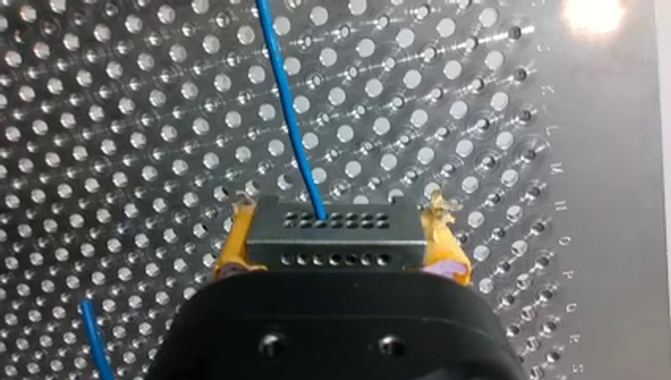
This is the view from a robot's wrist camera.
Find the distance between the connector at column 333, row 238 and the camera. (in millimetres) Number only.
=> 119
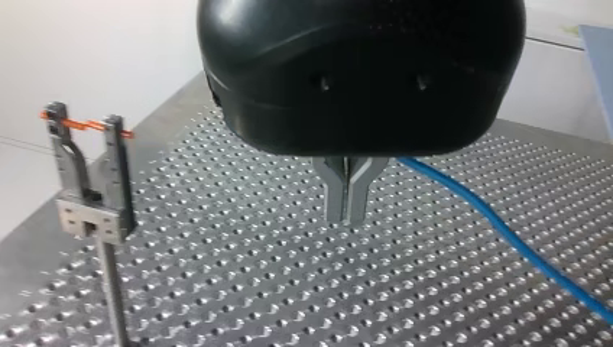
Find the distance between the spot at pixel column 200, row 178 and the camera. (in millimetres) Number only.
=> 440
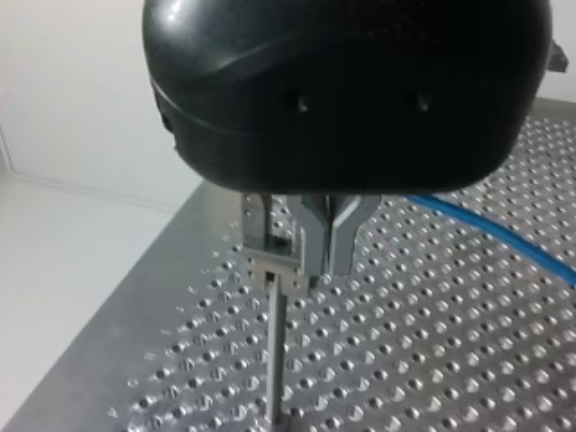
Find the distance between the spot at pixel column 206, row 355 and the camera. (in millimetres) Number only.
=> 328
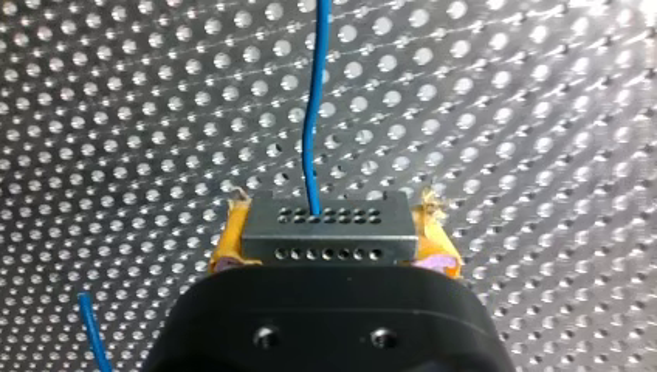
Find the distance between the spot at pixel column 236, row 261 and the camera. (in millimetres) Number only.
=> 116
